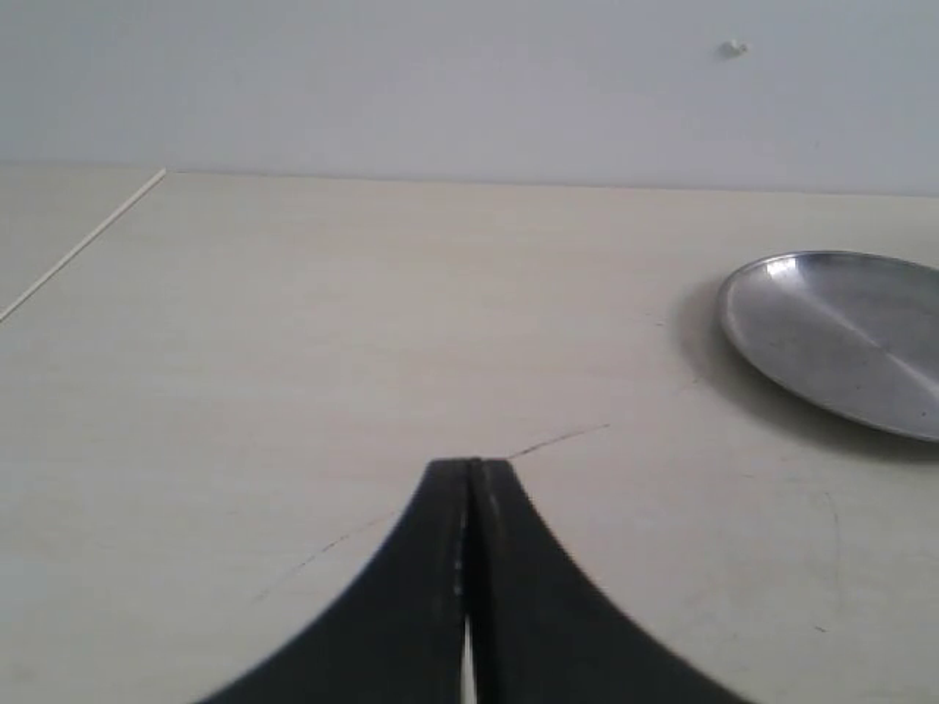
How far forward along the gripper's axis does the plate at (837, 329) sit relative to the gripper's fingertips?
To be level with the plate at (837, 329), the gripper must still advance 0.339m.
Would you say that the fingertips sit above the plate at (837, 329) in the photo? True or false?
False.
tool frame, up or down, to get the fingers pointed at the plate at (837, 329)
For pointing at the plate at (837, 329), the required vertical shift in the gripper's frame is down.
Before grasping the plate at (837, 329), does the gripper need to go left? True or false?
False.
